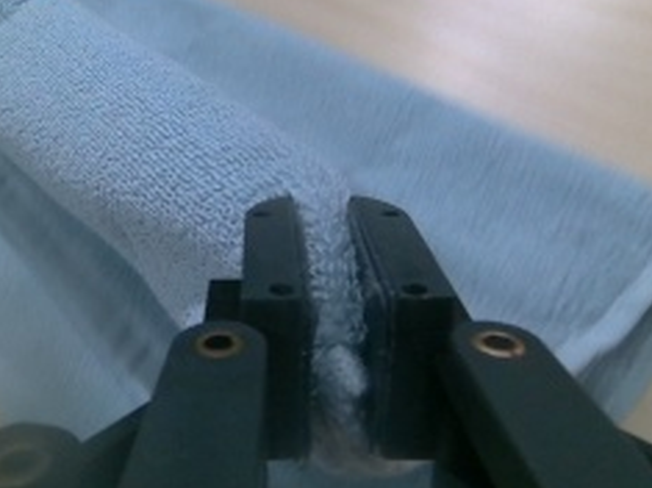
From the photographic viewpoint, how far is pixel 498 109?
0.287m

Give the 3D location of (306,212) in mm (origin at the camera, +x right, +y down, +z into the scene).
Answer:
(-4, -6, 110)

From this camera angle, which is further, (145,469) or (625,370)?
(625,370)

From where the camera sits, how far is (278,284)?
7.9cm

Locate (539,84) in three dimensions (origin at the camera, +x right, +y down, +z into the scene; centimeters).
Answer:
(10.2, -7.7, 29.7)

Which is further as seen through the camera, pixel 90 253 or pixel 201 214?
pixel 90 253

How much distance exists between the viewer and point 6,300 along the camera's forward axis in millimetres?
230

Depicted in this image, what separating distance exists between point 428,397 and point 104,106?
0.419 ft

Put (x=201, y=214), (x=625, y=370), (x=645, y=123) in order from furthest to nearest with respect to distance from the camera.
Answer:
(x=645, y=123) > (x=625, y=370) > (x=201, y=214)

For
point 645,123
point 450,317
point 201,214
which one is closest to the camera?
point 450,317

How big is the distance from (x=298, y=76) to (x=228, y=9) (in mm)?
83

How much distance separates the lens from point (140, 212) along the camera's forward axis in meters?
0.134

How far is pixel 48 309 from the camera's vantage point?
226mm

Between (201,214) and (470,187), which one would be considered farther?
(470,187)

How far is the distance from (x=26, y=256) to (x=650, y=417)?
0.232 meters

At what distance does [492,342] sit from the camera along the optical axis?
73 millimetres

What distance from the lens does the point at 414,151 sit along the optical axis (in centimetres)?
26.3

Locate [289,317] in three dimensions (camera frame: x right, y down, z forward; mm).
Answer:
(-5, 9, 76)

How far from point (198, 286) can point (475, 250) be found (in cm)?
12.9

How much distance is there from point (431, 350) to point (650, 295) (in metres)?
0.149

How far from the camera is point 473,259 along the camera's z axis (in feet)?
0.730

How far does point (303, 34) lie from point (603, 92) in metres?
0.161

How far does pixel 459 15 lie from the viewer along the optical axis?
0.343 metres
